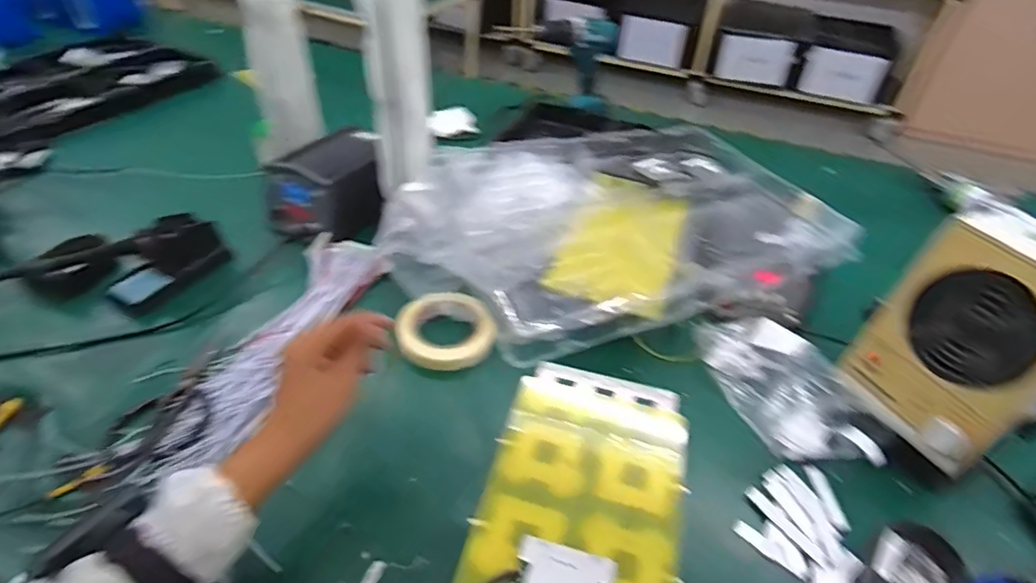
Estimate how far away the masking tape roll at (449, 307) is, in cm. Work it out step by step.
Endpoints: (394, 331), (497, 331)
Real size ~ 13.1 cm
Apparent size = 497 - 394 = 103 px
Focal length ~ 570 px
Depth = focal length * real size / apparent size = 570 * 13.1 / 103 = 72.5 cm
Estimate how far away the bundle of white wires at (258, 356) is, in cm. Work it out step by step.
Endpoints: (355, 242), (163, 477)
Real size ~ 36.2 cm
Apparent size = sqrt((355 - 163)**2 + (477 - 242)**2) = 303 px
Depth = focal length * real size / apparent size = 570 * 36.2 / 303 = 68.1 cm
